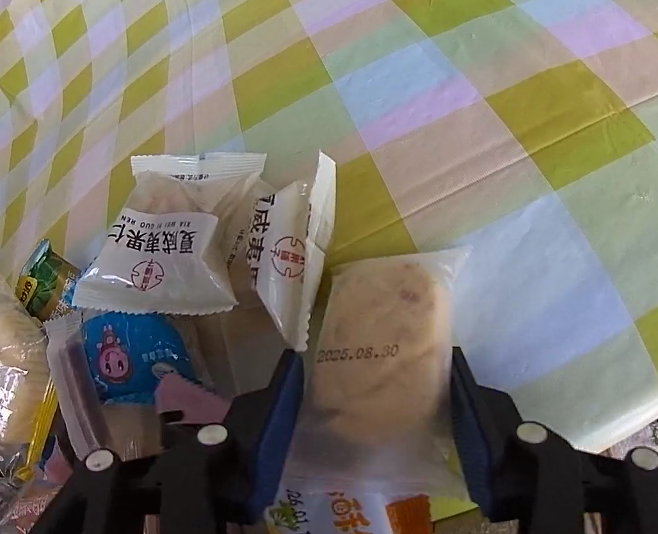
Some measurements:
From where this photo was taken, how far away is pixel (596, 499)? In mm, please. 57
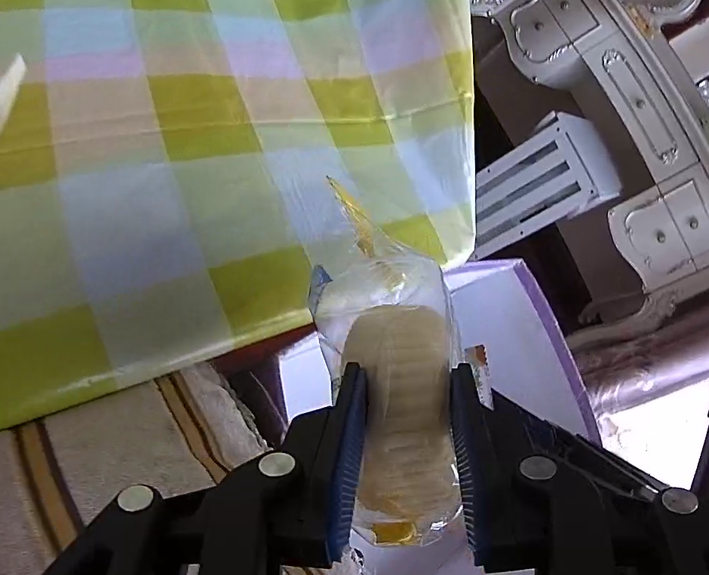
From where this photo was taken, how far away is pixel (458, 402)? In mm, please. 101
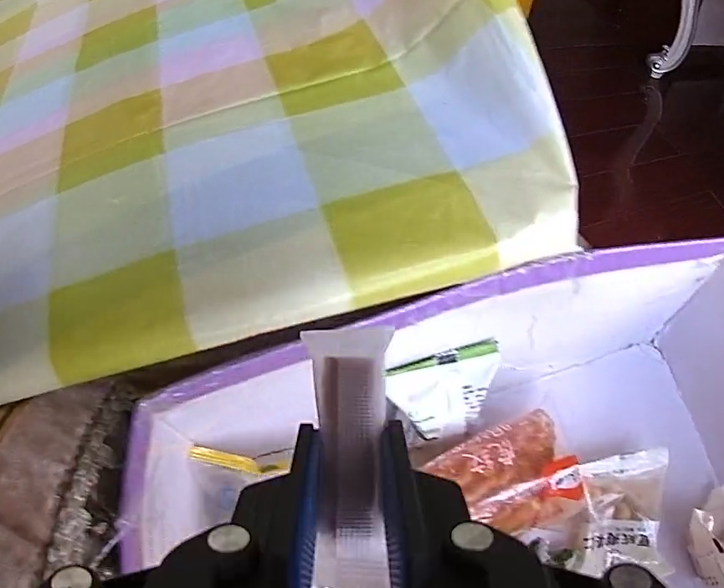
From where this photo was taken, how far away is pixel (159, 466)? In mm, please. 181
